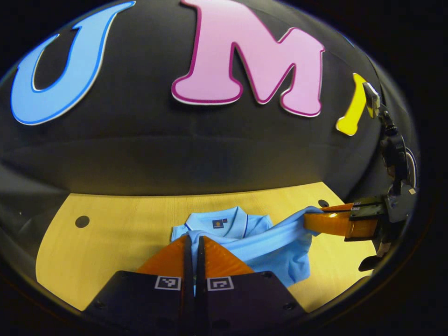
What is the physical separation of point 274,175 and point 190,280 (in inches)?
16.77

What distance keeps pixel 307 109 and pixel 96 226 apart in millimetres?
644

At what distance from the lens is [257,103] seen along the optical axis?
0.246m

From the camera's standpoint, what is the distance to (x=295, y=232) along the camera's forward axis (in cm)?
18.5

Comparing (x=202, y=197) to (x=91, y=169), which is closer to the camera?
(x=91, y=169)

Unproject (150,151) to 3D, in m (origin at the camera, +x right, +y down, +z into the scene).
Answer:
(-0.143, -0.039, 0.268)

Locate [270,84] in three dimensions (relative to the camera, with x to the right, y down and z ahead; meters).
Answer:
(0.090, -0.166, 0.218)

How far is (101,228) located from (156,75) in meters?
0.437

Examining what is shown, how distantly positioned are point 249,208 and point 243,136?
10.50 inches

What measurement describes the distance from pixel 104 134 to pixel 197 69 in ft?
0.681

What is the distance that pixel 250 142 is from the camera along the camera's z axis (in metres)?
0.312

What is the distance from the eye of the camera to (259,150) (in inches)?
13.40

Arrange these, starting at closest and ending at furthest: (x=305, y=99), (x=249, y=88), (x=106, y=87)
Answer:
1. (x=106, y=87)
2. (x=249, y=88)
3. (x=305, y=99)

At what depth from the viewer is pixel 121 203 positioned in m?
0.372

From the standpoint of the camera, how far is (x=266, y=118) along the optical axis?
0.907 feet

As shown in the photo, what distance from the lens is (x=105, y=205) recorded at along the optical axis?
0.349 meters

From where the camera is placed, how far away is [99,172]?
26.6 cm

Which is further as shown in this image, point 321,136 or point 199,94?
point 321,136

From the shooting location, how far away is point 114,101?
0.546 ft

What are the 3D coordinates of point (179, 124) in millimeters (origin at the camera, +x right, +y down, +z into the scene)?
(-75, -87, 243)

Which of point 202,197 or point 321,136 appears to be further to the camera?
point 202,197

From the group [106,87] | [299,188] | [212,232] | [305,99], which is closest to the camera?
[106,87]

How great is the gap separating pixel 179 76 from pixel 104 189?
1.308 feet
